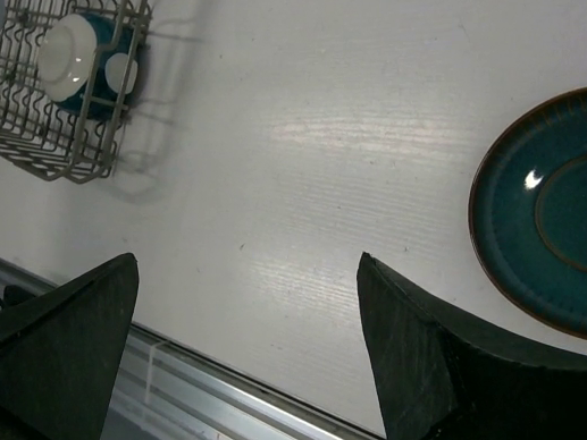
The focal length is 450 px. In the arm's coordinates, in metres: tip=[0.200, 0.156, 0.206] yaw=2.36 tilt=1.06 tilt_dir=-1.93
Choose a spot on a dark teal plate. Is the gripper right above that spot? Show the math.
Dark teal plate: at (543, 191)
Where the gripper would land: (425, 248)
Error right in the picture ≈ 0.071 m
Error up in the picture ≈ 0.035 m
Picture right, in the arm's axes = (cos(yaw), sin(yaw)) = (cos(2.36), sin(2.36)) = (-0.710, 0.704)
Picture up, in the arm's axes = (-sin(yaw), cos(yaw)) = (-0.704, -0.710)
Move = error right × picture right + error up × picture up = 0.071 × (-0.710, 0.704) + 0.035 × (-0.704, -0.710) = (-0.075, 0.025) m
Goal = tip + move = (0.200, 0.156) + (-0.075, 0.025) = (0.125, 0.181) m
Distance to move = √((-0.075)² + 0.025²) = 0.079 m
Lined up (within 0.02 m)? 0.079 ≥ 0.02, so no
